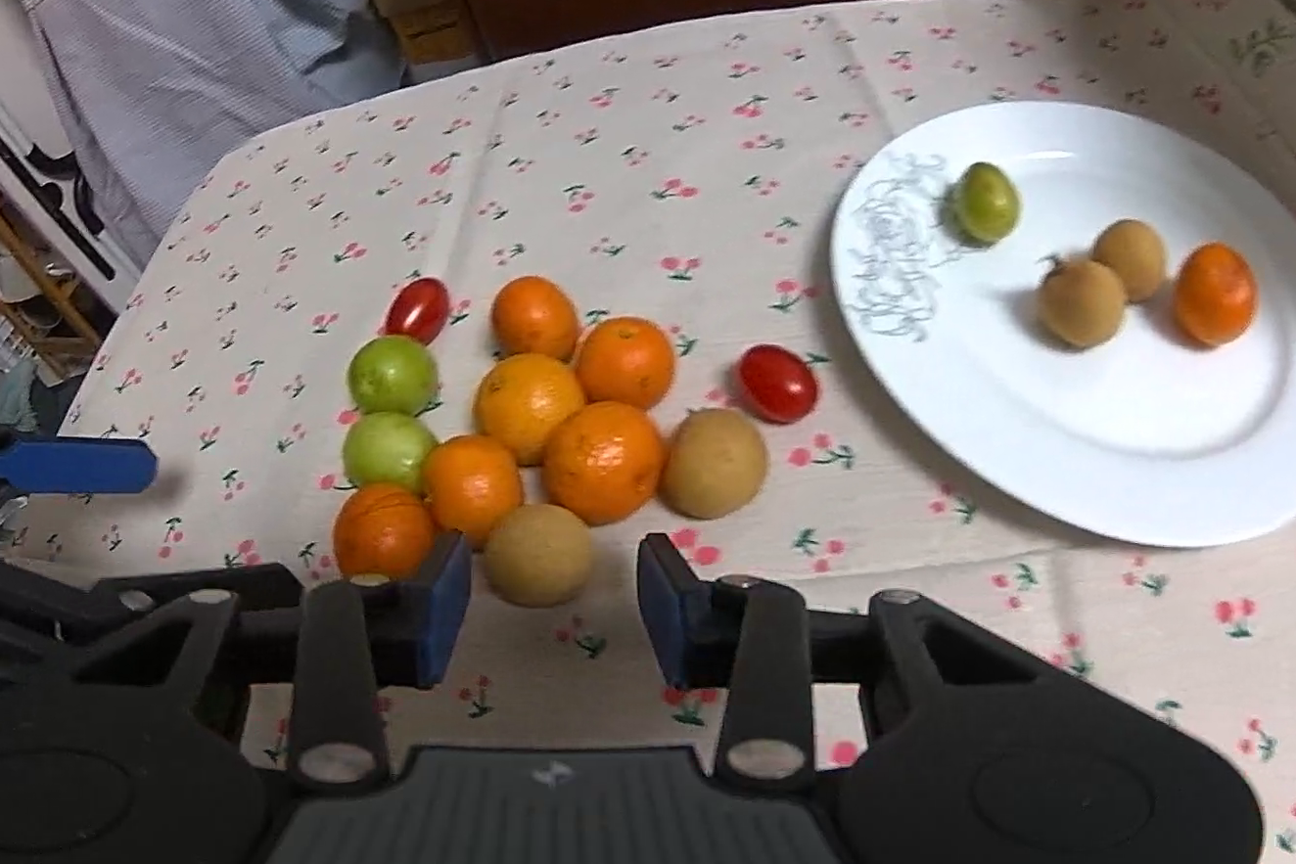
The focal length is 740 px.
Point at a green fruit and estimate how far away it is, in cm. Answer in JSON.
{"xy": [393, 375], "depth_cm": 23.3}
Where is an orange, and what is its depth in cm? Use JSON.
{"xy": [606, 454], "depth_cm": 18.8}
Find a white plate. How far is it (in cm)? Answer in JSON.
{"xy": [1149, 441], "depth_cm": 15.5}
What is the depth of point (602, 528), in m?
0.199
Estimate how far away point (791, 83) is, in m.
0.315
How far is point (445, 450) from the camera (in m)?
0.202
